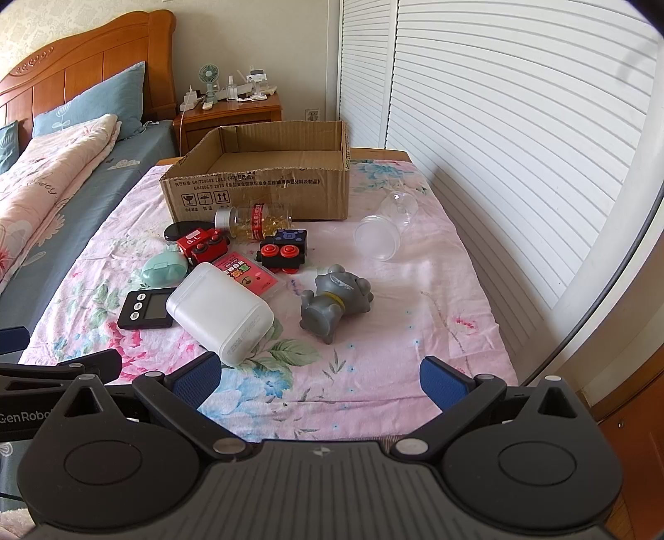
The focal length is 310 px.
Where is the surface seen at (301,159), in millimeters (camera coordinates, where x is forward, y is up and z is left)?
(529, 228, 36)

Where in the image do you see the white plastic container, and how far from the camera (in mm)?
(220, 310), 246 mm

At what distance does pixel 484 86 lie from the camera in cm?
41.1

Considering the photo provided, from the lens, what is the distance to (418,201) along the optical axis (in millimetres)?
438

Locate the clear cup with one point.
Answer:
(384, 233)

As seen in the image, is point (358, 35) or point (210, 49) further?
point (210, 49)

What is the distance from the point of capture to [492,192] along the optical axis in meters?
0.477

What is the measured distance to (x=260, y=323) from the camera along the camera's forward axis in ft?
0.855

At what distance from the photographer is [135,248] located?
0.382m

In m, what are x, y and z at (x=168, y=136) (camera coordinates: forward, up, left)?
(1.079, 0.631, 0.647)

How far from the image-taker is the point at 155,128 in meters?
1.081

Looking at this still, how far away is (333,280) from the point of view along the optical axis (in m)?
0.276

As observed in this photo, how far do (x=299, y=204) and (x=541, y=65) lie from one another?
0.418 meters

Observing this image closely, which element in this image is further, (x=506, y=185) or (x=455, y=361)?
(x=506, y=185)

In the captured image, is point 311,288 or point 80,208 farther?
point 80,208

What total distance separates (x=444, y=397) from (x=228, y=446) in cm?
8.2

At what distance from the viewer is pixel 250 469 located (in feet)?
0.161

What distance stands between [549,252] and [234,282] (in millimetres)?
430

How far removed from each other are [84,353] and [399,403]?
1.055 ft
